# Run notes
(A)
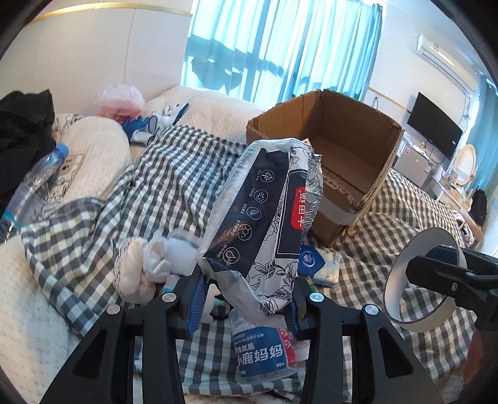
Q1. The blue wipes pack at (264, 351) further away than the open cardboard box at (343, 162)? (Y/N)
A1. N

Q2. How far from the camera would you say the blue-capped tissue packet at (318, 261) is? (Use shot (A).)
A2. Approximately 25.1 cm

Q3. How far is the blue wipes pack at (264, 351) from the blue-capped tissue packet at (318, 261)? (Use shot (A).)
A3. Approximately 15.1 cm

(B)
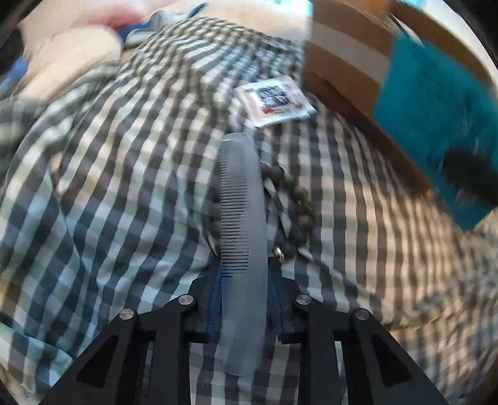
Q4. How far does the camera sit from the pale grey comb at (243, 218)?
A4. Approximately 11.0 cm

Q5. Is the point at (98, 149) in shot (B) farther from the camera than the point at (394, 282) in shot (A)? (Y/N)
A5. N

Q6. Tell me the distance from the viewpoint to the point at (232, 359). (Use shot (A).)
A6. Approximately 17.1 cm

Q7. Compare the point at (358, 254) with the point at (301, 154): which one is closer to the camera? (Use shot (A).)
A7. The point at (301, 154)

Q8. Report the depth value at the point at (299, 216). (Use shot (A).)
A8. Approximately 9.4 cm

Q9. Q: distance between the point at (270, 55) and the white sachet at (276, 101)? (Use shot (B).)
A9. Approximately 14.2 cm

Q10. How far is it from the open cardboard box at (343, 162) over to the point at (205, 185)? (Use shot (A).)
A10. Approximately 32.8 cm

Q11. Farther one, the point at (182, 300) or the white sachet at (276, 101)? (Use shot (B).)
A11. The white sachet at (276, 101)

